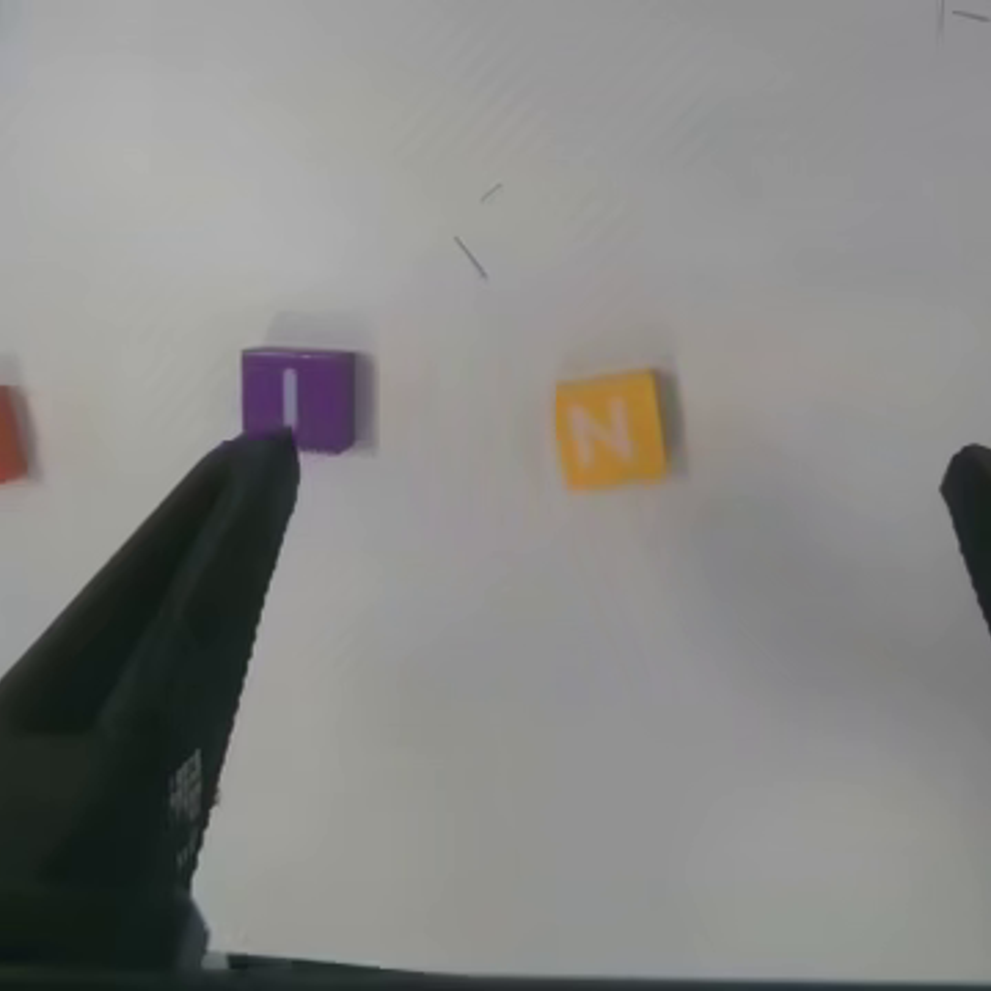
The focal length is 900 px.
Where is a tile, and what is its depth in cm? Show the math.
Pixel: (301, 384)
Edge pixels: (243, 400), (353, 400)
Size in pixels = 353 − 243 = 110 px
True size ≈ 3.2 cm
Distance = focal length × true size / size in pixels = 900 × 3.2 / 110 = 26.2 cm
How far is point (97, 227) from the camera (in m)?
0.27
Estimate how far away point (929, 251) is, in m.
0.25
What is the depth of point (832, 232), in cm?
25.0
